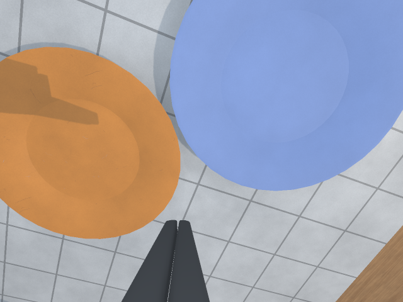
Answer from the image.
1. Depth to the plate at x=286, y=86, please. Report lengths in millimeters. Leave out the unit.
180
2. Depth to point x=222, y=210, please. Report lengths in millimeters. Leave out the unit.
229
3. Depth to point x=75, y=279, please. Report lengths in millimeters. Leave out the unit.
263
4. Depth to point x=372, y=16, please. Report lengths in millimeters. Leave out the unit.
155
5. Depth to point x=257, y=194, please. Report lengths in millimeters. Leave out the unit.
223
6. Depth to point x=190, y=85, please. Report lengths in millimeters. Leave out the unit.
168
